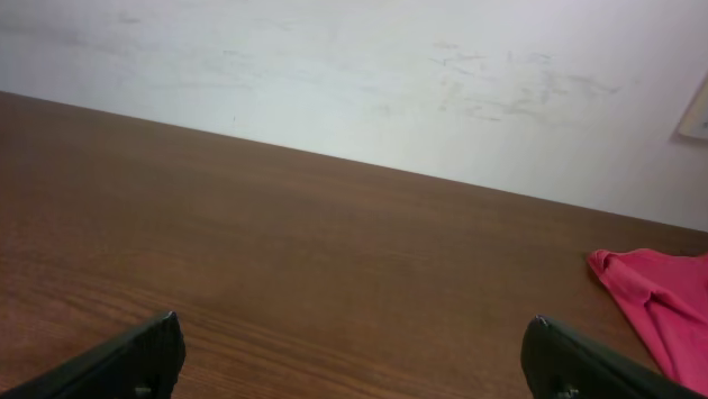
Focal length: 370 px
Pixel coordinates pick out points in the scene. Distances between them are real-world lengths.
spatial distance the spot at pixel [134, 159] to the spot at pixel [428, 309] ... 48.2 cm
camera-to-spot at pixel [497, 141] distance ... 57.9 cm
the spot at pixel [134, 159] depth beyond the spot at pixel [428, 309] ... 19.9 cm
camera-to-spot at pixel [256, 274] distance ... 36.3 cm
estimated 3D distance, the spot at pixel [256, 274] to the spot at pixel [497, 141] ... 42.5 cm
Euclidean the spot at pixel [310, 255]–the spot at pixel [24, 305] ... 24.8 cm
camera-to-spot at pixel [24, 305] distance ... 29.7 cm
